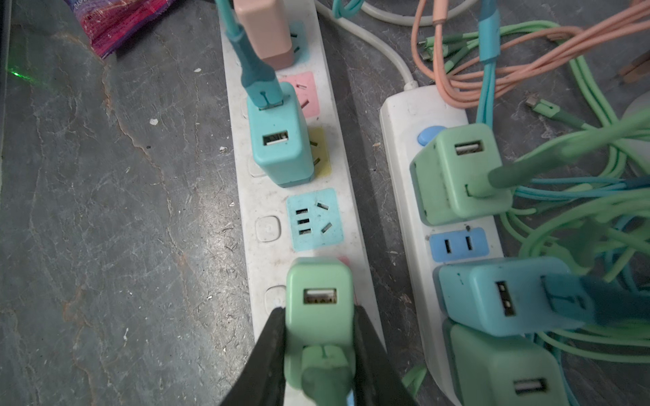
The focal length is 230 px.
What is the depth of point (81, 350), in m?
0.18
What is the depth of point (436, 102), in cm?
15.8
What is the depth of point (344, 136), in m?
0.19
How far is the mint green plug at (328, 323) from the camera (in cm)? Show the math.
Real span ≈ 2.5 cm
Edge pixels: (285, 323), (353, 323)
Span in the image = 353 - 285 = 68 px
Depth = focal length · real span / span in the image = 230 · 2.5 / 68 = 8.5 cm
